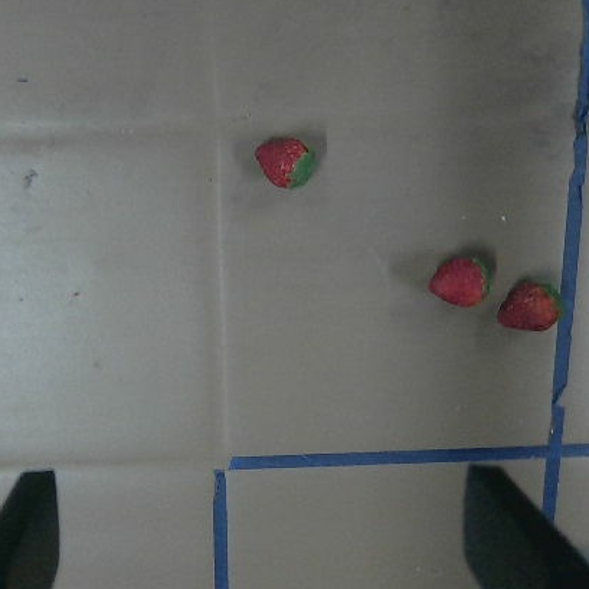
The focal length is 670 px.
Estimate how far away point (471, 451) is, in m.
0.480
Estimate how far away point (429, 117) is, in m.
0.427
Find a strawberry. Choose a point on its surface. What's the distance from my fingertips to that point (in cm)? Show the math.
Where the fingertips would meet: at (257, 486), depth ≈ 16.0 cm
Strawberry: at (532, 307), depth ≈ 43.6 cm
Forward = object depth − fingertip depth = 43.6 − 16.0 = 27.6 cm
Right of the fingertips ≈ 20.0 cm
Down from the fingertips ≈ -1.8 cm
Distance = √(forward² + right² + down²) = √(27.6² + 20.0² + (-1.8)²) = 34.1 cm
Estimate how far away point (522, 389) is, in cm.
47.0
